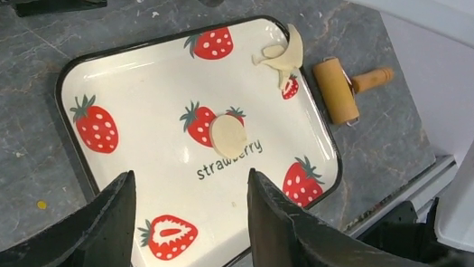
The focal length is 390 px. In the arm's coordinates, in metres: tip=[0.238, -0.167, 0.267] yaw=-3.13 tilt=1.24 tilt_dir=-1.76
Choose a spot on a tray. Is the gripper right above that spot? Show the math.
Tray: at (128, 89)
Where the gripper would land: (55, 224)
Gap right in the image: about 0.062 m
Gap up in the image: about 0.146 m
Image right, in the arm's axes = (cos(yaw), sin(yaw)) = (cos(-3.13), sin(-3.13)) = (-1.000, -0.012)
Image up, in the arm's axes = (-sin(yaw), cos(yaw)) = (0.012, -1.000)
Move = gap right * image right + gap up * image up = 0.062 * (-1.000, -0.012) + 0.146 * (0.012, -1.000) = (-0.060, -0.147) m
Target = tip + move = (0.238, -0.167) + (-0.060, -0.147) = (0.178, -0.314) m
Distance to move = sqrt((-0.060)^2 + (-0.147)^2) = 0.159 m
Lined up (within 0.02 m)? 0.159 >= 0.02, so no
